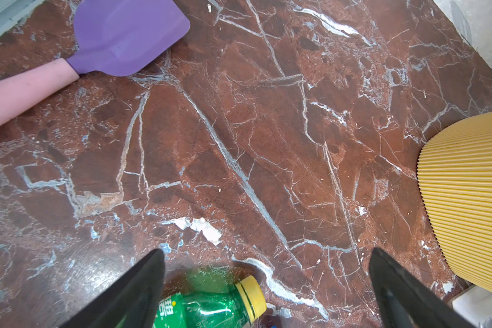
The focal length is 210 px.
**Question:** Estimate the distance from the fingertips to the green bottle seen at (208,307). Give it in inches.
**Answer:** About 4.5 inches from the green bottle seen at (208,307).

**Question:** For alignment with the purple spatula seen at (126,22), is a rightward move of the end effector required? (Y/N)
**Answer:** N

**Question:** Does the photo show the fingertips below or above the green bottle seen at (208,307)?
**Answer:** In the photo, the fingertips are above the green bottle seen at (208,307).

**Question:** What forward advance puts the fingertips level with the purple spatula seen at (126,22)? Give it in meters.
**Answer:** Roughly 0.145 meters.

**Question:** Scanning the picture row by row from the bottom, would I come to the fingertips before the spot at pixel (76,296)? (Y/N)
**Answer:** N.

